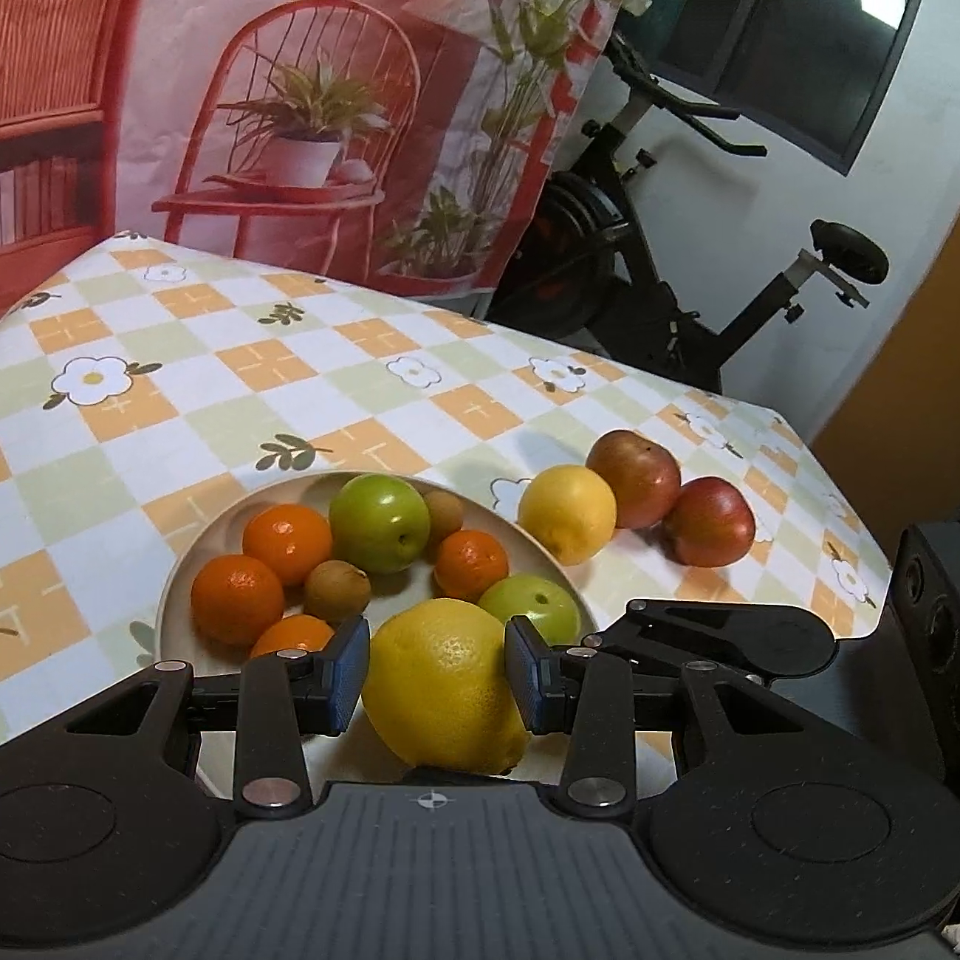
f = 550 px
The span of the green apple at x=380, y=521 from edge to edge is 5 cm.
Comparing the beige plate at x=356, y=755 with the green apple at x=380, y=521, the nearer to the camera is the beige plate.
The z-distance from the camera to the exercise bike at x=561, y=284 is 139 cm.
